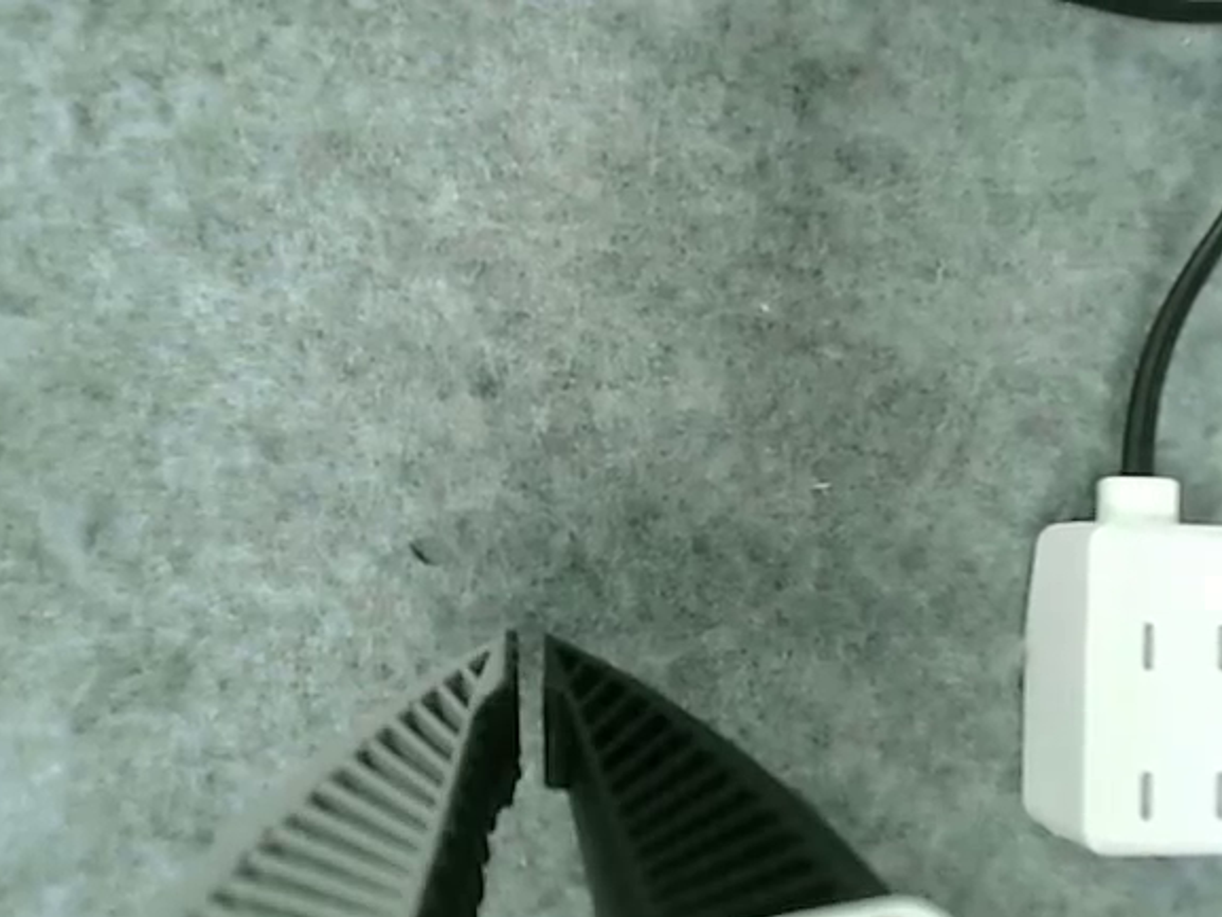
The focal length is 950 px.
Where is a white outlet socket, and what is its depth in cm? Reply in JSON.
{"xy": [1142, 691], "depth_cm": 14.0}
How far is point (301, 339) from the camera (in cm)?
14.2
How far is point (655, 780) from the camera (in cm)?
10.0
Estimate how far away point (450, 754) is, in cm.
10.2
